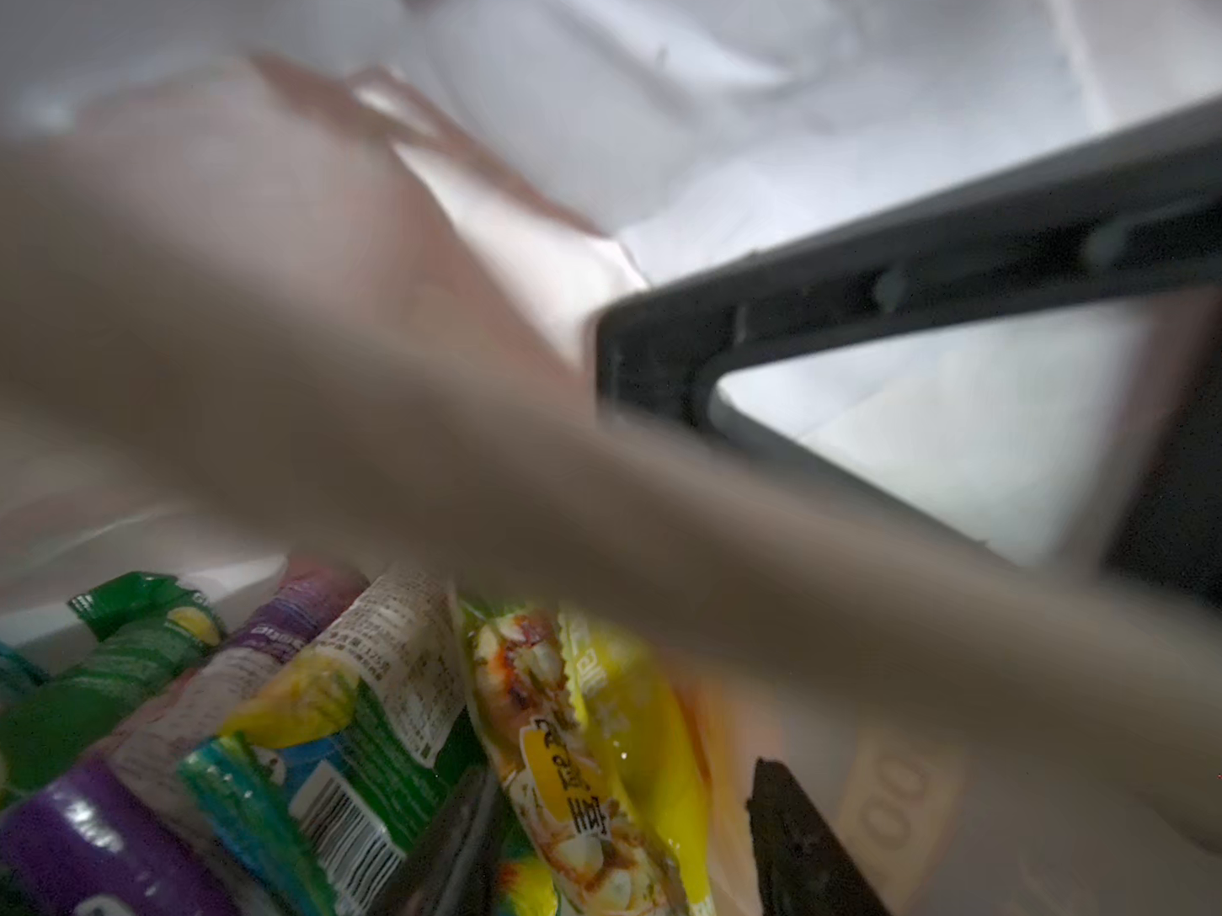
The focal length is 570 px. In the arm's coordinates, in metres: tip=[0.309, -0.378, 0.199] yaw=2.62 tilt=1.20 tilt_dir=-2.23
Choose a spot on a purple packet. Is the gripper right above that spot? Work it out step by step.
Purple packet: pixel (110, 875)
Where the gripper would land: (555, 858)
Error right in the picture ≈ -0.079 m
Error up in the picture ≈ -0.006 m
Picture right, in the arm's axes = (cos(yaw), sin(yaw)) = (cos(2.62), sin(2.62)) = (-0.867, 0.498)
Picture up, in the arm's axes = (-sin(yaw), cos(yaw)) = (-0.498, -0.867)
Move = error right × picture right + error up × picture up = -0.079 × (-0.867, 0.498) + (-0.006) × (-0.498, -0.867) = (0.071, -0.034) m
Target = tip + move = (0.309, -0.378) + (0.071, -0.034) = (0.380, -0.412) m
Length of the move = √(0.071² + (-0.034)²) = 0.079 m
Lined up (within 0.02 m)? 0.079 ≥ 0.02, so no
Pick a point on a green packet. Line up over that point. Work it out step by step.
Green packet: pixel (334, 762)
Where the gripper would land: (555, 858)
Error right in the picture ≈ -0.051 m
Error up in the picture ≈ 0.016 m
Picture right, in the arm's axes = (cos(yaw), sin(yaw)) = (cos(2.62), sin(2.62)) = (-0.867, 0.498)
Picture up, in the arm's axes = (-sin(yaw), cos(yaw)) = (-0.498, -0.867)
Move = error right × picture right + error up × picture up = -0.051 × (-0.867, 0.498) + 0.016 × (-0.498, -0.867) = (0.036, -0.039) m
Target = tip + move = (0.309, -0.378) + (0.036, -0.039) = (0.345, -0.417) m
Length of the move = √(0.036² + (-0.039)²) = 0.053 m
Lined up before the move (within 0.02 m)? 0.053 ≥ 0.02, so no
